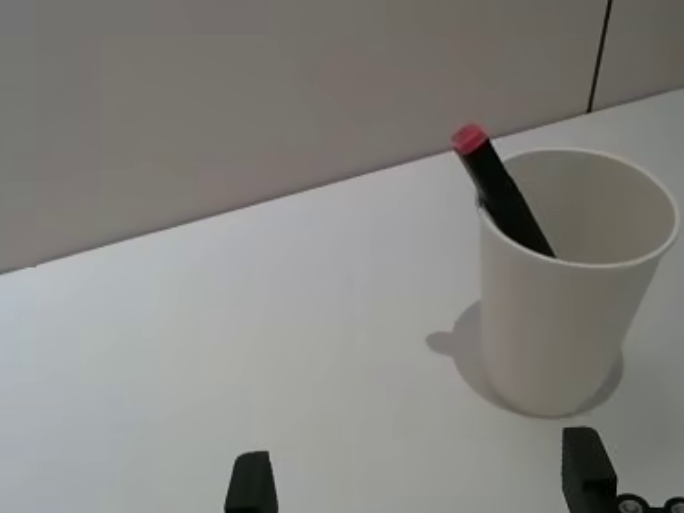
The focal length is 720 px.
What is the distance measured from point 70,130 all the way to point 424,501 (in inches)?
11.25

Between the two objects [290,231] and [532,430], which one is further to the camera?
[290,231]

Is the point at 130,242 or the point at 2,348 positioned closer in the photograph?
the point at 2,348

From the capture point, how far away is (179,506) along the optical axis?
0.33 metres

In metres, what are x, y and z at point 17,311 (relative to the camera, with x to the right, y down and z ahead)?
(-0.187, 0.032, 0.427)

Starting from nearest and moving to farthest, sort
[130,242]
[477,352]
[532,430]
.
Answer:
[532,430], [477,352], [130,242]

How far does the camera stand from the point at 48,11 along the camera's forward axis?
0.38 metres

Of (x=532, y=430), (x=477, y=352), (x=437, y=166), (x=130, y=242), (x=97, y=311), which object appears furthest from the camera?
(x=437, y=166)

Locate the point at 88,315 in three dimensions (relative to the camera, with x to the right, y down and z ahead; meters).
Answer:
(-0.145, 0.034, 0.423)

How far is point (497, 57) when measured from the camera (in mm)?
516

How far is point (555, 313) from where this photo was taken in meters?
0.30

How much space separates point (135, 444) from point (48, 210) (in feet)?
0.56

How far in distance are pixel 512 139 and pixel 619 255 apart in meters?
0.24

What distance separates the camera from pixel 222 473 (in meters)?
0.34

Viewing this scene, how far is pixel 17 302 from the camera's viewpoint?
432mm

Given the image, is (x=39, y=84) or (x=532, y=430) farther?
(x=39, y=84)

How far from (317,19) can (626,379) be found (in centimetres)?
28.0

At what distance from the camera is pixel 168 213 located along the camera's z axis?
483mm

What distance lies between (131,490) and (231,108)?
23.5 cm

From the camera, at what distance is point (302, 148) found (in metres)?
0.50

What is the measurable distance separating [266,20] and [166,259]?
0.16 meters

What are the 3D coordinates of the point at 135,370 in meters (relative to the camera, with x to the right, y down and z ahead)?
(-0.109, 0.060, 0.390)

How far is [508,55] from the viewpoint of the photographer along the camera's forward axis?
1.703 ft
